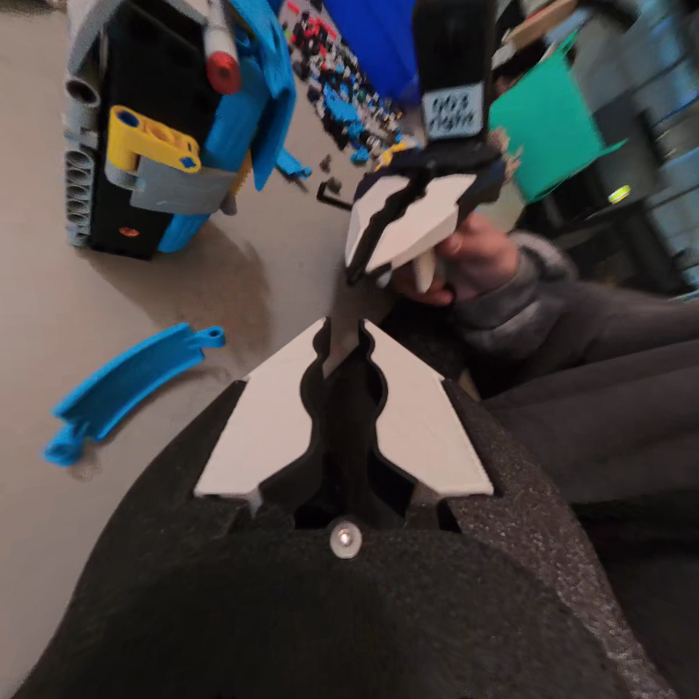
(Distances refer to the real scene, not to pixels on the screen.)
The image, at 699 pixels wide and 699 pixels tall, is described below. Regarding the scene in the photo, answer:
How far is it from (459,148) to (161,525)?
264mm

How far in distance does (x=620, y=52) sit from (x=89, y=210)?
739.8cm

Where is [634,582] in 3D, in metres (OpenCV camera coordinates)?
(0.130, 0.106, 0.134)

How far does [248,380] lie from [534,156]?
145.7 cm

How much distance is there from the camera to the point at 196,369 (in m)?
0.15

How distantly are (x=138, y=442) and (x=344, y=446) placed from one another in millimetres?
102

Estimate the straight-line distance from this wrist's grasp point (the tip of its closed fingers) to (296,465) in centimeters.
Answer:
9.5

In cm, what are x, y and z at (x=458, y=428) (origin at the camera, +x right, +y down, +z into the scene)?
(2.9, 2.1, 7.8)

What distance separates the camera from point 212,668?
3.8cm

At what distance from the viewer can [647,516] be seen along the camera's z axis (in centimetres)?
15.3

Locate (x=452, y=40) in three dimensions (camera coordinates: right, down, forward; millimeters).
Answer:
(61, -181, 172)

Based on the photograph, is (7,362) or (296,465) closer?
(296,465)

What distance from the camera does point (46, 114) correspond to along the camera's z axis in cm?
14.1

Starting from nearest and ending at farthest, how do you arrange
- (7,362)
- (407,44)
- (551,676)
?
(551,676)
(7,362)
(407,44)

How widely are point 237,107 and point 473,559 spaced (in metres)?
0.13

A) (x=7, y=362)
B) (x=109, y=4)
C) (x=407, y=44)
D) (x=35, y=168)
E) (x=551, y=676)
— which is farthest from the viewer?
(x=407, y=44)

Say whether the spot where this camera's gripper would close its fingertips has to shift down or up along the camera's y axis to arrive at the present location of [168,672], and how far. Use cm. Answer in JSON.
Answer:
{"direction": "down", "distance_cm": 5.6}

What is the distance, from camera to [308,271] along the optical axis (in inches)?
8.97

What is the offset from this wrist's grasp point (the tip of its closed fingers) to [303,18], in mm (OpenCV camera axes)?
(-55, -385, 201)

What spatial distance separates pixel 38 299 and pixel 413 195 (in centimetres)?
21.5

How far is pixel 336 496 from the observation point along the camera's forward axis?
0.522 feet

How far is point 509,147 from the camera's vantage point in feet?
3.72

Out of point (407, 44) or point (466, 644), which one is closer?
point (466, 644)

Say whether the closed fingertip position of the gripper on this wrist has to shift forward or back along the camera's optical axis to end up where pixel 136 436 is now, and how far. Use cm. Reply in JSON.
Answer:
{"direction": "back", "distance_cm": 2.6}

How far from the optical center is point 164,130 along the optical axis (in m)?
0.09

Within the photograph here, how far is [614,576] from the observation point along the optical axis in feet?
0.46

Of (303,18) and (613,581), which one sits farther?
(303,18)
